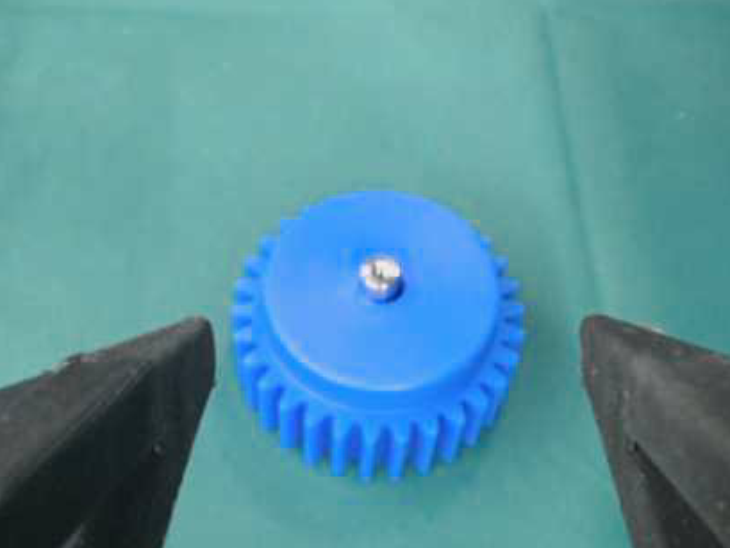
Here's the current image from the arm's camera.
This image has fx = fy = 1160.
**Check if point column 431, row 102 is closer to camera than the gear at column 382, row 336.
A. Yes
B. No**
B

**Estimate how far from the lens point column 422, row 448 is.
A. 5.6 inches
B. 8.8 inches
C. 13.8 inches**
C

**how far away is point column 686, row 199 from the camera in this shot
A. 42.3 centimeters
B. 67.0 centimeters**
A

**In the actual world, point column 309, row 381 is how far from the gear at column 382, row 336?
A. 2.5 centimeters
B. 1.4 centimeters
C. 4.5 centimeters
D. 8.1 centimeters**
A

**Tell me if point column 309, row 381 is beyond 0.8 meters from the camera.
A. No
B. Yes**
A

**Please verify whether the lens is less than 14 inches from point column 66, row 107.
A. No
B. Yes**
A

